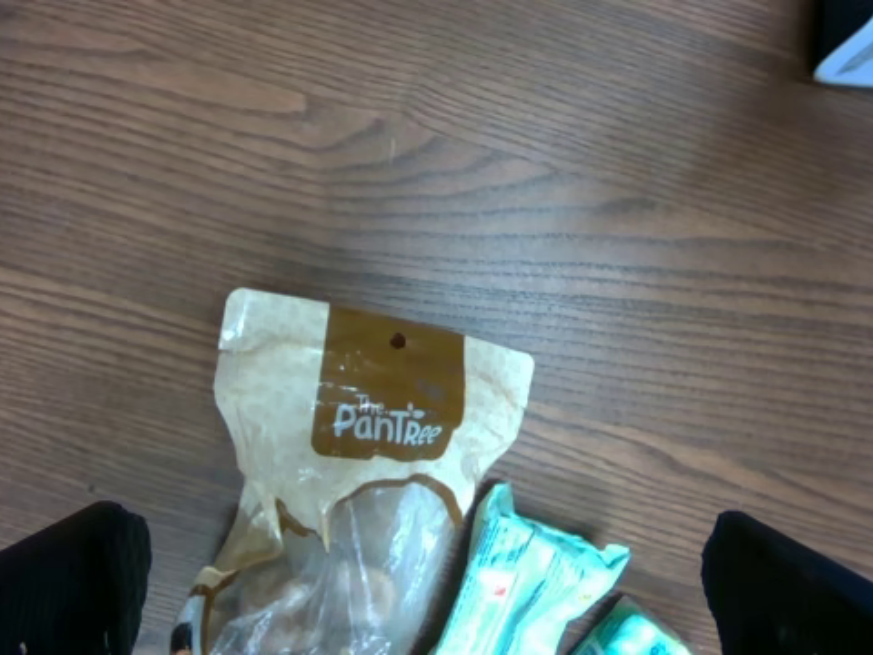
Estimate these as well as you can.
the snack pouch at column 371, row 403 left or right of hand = Left
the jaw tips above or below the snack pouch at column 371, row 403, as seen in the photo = Below
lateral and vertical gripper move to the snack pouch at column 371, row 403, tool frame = Left 2.0 cm, down 6.7 cm
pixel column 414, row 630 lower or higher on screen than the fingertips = Lower
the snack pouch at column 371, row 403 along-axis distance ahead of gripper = 14.2 cm
